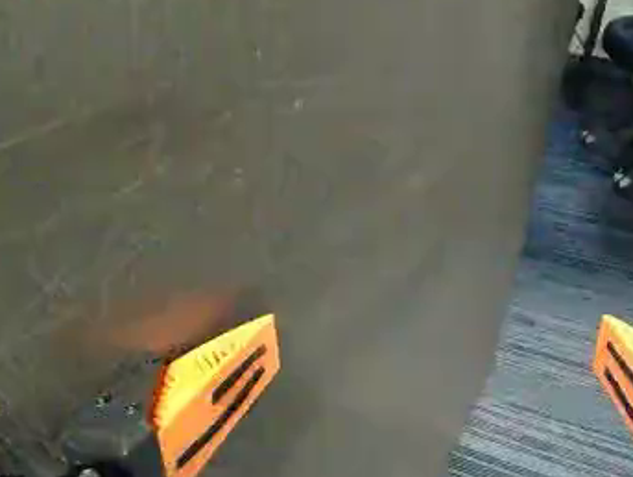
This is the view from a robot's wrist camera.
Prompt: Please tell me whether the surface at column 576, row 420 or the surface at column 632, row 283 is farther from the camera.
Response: Of the surface at column 576, row 420 and the surface at column 632, row 283, the one with the larger depth is the surface at column 632, row 283.

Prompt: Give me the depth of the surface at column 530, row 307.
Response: The surface at column 530, row 307 is at a depth of 1.179 m.

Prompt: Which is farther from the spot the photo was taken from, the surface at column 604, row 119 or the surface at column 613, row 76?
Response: Out of the surface at column 604, row 119 and the surface at column 613, row 76, the one further from the camera is the surface at column 613, row 76.

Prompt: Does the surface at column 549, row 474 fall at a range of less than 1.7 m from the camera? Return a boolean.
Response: true

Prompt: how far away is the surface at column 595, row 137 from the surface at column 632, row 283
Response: A string stretched from the surface at column 632, row 283 to the surface at column 595, row 137 would measure 0.947 m.

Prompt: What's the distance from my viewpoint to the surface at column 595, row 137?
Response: The range from the camera to the surface at column 595, row 137 is 1.822 m.

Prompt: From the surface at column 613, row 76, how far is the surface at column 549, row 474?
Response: The distance of the surface at column 613, row 76 from the surface at column 549, row 474 is about 2.480 m.

